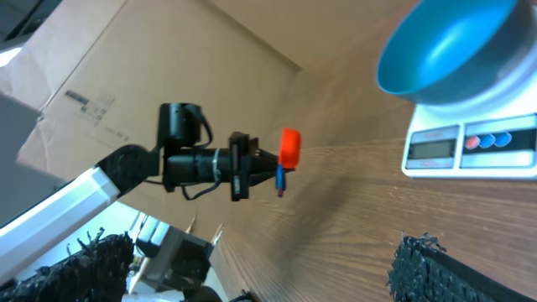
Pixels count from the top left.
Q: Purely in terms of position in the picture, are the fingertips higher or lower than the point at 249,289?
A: In the picture, the fingertips appear higher than the point at 249,289.
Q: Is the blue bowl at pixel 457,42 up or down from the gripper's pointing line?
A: In the gripper's frame, the vertical direction toward the blue bowl at pixel 457,42 is up.
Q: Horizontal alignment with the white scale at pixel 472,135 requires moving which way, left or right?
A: Compared with the jaws, the white scale at pixel 472,135 is off to the right.
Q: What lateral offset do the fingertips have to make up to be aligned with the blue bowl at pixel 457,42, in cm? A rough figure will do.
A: In the left-right direction, the blue bowl at pixel 457,42 is displaced from the claw by 25 centimeters to the right.
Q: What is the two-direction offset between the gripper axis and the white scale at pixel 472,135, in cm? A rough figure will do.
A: To line the gripper up with the white scale at pixel 472,135 in its own frame, it should move 23 centimeters to the right and 4 centimeters down.
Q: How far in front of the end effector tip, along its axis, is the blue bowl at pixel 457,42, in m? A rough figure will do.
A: The remaining forward travel before the fingers are even with the blue bowl at pixel 457,42 is 0.31 meters.
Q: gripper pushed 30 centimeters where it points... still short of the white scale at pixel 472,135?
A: nope
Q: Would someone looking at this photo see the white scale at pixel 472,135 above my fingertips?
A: Yep.
